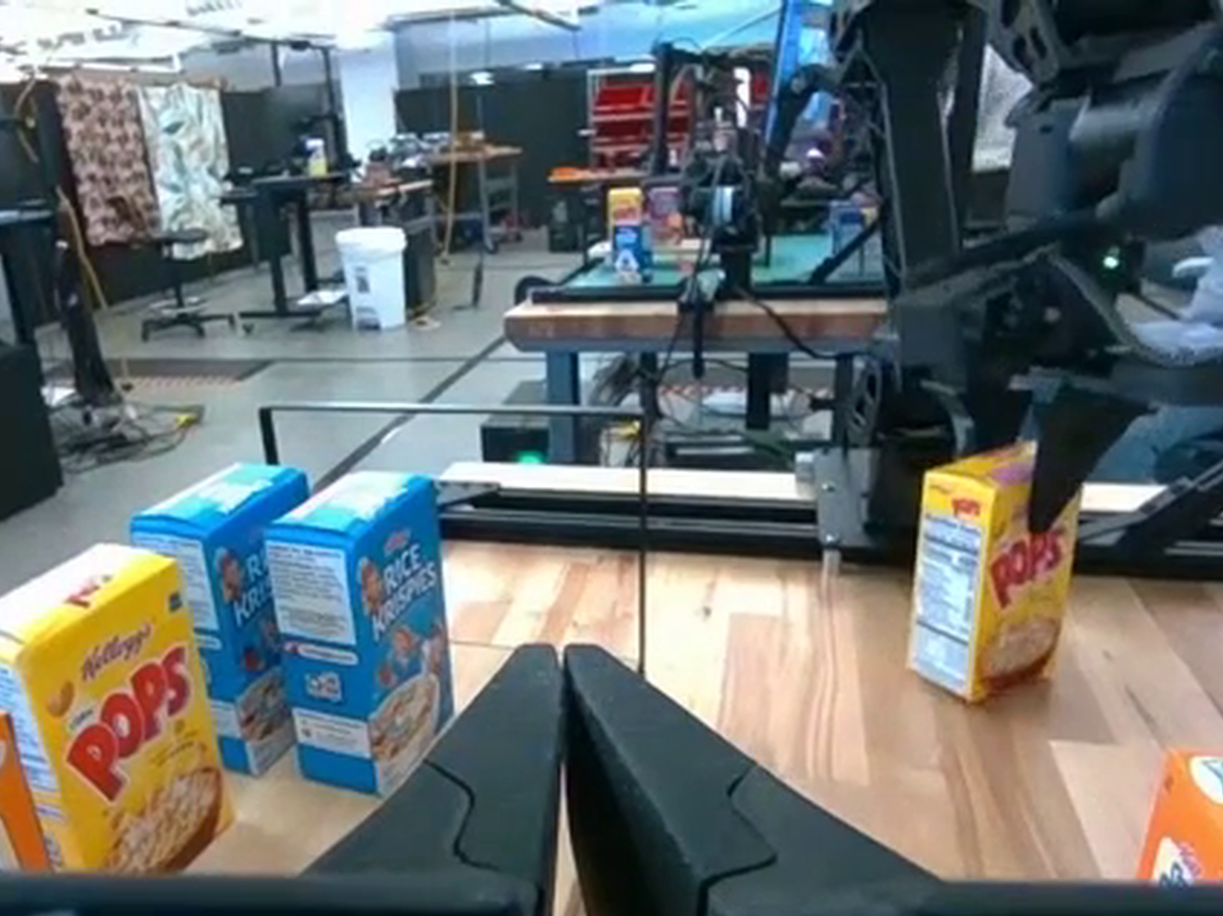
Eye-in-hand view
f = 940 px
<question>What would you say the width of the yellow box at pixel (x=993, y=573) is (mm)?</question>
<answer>90 mm.</answer>
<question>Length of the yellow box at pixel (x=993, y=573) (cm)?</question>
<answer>13.9 cm.</answer>
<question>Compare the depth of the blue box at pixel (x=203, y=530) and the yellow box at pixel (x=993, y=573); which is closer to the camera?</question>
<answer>The blue box.</answer>
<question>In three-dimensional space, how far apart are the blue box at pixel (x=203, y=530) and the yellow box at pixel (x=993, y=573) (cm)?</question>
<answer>39.4 cm.</answer>
